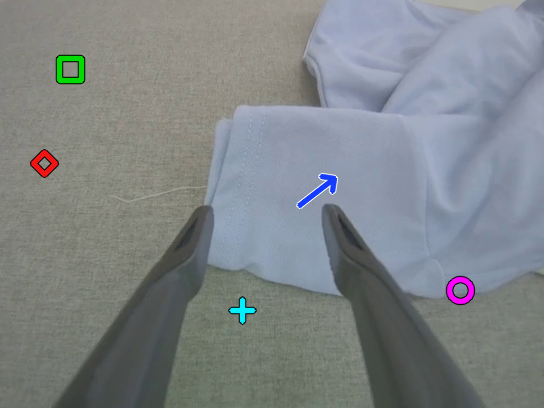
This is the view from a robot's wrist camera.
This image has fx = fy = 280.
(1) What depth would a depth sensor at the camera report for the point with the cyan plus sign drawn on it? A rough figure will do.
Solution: From the lens, the point with the cyan plus sign drawn on it is about 14cm away.
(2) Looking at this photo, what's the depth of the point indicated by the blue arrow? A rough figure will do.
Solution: The picture puts the point indicated by the blue arrow at a depth of 15cm.
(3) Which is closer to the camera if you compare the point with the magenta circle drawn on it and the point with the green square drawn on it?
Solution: Measured from the camera, the closer of the point with the magenta circle drawn on it and the point with the green square drawn on it is the point with the magenta circle drawn on it.
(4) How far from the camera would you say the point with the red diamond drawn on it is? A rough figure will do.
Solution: Relative to the camera, the point with the red diamond drawn on it sits at a depth of 16cm.
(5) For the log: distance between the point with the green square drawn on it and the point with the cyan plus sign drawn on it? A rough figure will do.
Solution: In the real scene, the point with the green square drawn on it and the point with the cyan plus sign drawn on it are separated by 22cm, point to point.
